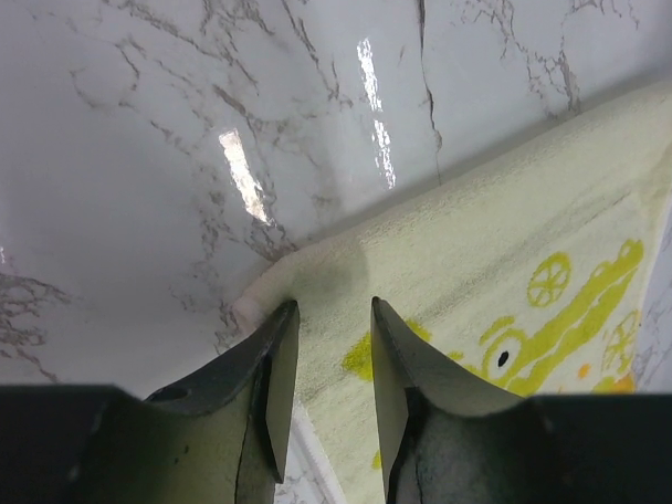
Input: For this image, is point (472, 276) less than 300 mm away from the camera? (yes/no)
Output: Yes
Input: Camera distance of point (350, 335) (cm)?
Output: Somewhere near 16.9 cm.
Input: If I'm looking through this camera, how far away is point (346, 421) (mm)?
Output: It's roughly 187 mm from the lens.
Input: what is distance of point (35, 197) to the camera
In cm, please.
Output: Maybe 10.4 cm.
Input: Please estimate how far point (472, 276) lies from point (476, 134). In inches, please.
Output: About 2.4 in apart.
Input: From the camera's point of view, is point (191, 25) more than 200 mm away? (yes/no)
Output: No
